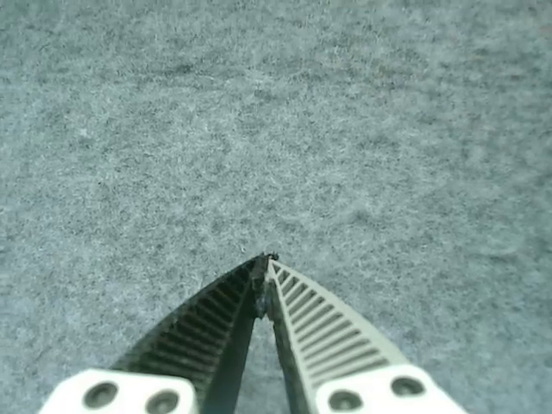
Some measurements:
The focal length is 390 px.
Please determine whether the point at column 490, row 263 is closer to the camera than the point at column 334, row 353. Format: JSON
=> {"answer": false}
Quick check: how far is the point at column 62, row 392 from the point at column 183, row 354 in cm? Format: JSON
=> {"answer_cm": 2.4}
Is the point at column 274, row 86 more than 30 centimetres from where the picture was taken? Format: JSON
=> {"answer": false}
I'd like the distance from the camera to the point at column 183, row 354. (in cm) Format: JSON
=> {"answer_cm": 8.7}
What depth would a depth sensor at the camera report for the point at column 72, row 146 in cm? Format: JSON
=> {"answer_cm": 19.0}
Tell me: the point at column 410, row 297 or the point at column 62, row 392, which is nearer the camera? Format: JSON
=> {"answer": "point at column 62, row 392"}
